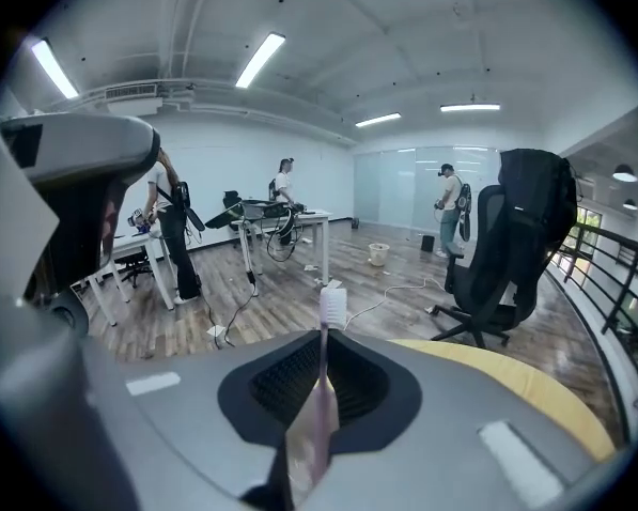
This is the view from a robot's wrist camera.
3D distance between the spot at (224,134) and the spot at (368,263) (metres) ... 3.74
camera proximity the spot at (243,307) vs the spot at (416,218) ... spot at (243,307)
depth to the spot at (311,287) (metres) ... 1.62
